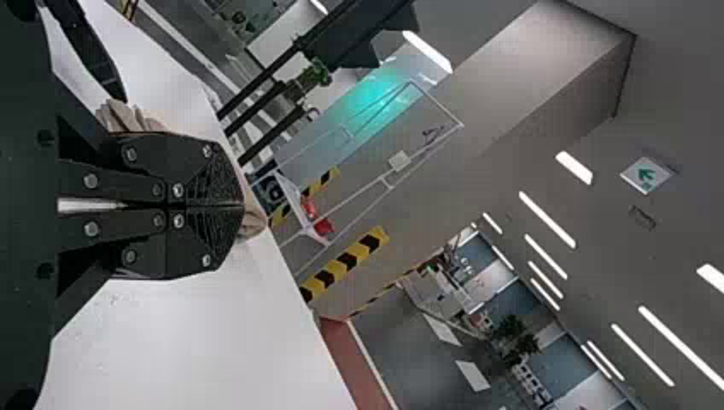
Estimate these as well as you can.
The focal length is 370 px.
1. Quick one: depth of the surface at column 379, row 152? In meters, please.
2.622
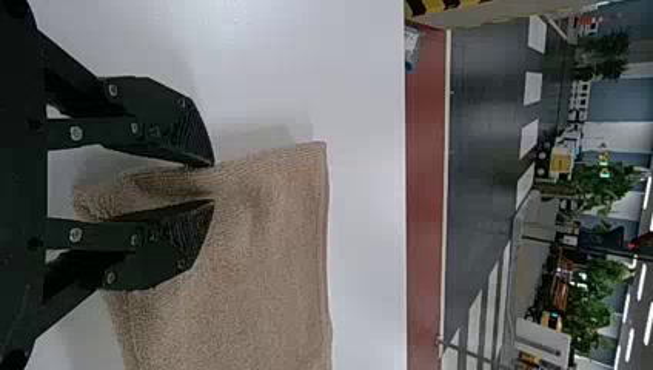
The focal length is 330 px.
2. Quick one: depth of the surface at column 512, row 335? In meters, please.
6.636
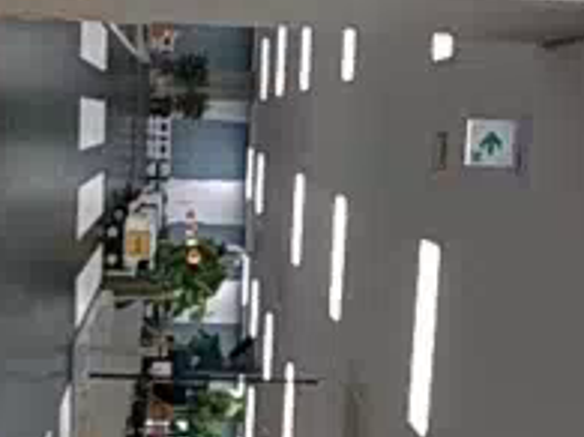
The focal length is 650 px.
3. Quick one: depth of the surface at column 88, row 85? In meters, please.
6.797
